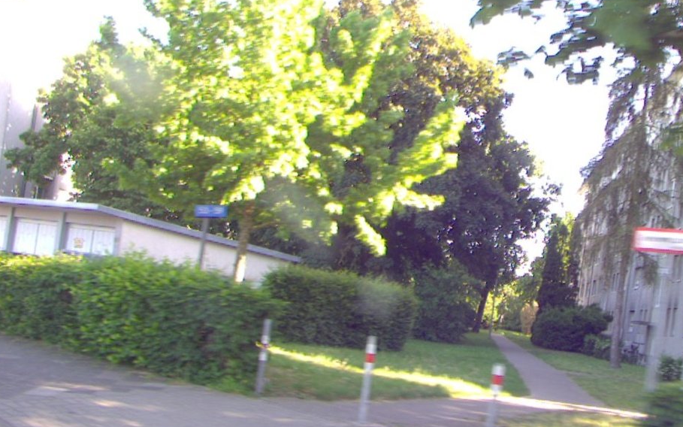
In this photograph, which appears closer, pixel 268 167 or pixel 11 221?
pixel 268 167

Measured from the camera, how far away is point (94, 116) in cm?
4393

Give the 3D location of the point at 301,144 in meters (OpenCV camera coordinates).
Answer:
(-0.64, -1.10, 13.18)

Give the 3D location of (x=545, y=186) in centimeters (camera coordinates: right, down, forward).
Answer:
(1721, -227, 6168)

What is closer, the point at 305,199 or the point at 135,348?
the point at 135,348

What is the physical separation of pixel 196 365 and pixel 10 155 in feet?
134

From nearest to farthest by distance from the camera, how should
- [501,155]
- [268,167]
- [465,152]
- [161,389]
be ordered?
[161,389] → [268,167] → [501,155] → [465,152]

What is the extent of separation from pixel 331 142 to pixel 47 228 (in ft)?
37.6

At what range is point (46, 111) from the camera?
149 feet

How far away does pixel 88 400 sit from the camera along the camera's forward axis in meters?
8.37

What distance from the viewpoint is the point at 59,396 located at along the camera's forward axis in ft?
27.7

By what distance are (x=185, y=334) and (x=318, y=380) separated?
2.27 meters

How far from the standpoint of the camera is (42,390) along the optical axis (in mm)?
8698

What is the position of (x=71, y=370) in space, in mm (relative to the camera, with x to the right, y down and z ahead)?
(-3557, 2041, 10476)

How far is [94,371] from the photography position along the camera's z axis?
10492mm

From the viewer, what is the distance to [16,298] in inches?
516

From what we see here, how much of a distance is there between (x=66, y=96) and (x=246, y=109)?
34679 mm

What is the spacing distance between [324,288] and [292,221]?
456 centimetres

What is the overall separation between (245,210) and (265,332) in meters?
6.00

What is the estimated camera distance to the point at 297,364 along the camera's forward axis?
12.6 meters

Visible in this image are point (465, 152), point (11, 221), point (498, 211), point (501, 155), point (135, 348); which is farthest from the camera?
point (465, 152)

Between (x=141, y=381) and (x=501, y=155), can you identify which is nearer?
(x=141, y=381)

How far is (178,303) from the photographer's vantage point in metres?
10.2
